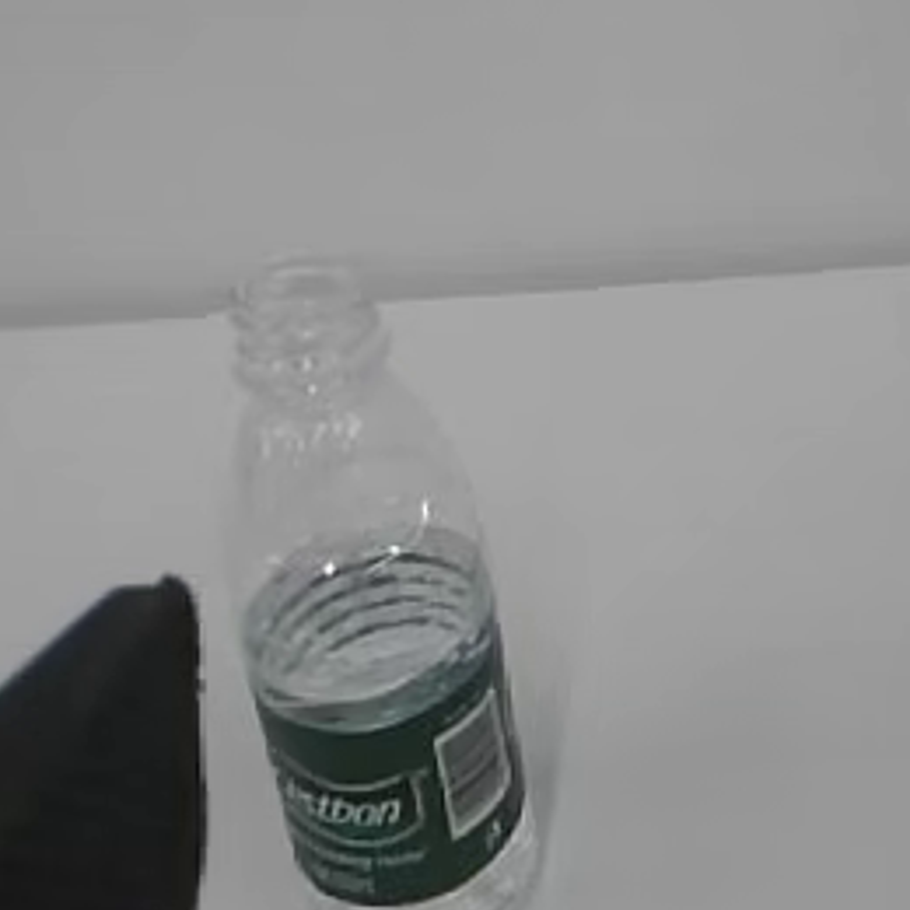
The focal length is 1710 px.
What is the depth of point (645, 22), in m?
0.663
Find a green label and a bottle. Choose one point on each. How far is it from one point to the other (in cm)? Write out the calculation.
Green label: at (400, 813), depth ≈ 38.4 cm
Bottle: at (369, 607), depth ≈ 37.1 cm
Offset in the image plane ≈ 4.9 cm
Depth offset = 38.4 - 37.1 = 1.3 cm
Straight-line distance = √(offset in the image plane² + depth offset²) = √(4.9² + 1.3²) = 5.1 cm
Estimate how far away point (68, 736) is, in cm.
9.3
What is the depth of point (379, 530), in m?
0.371
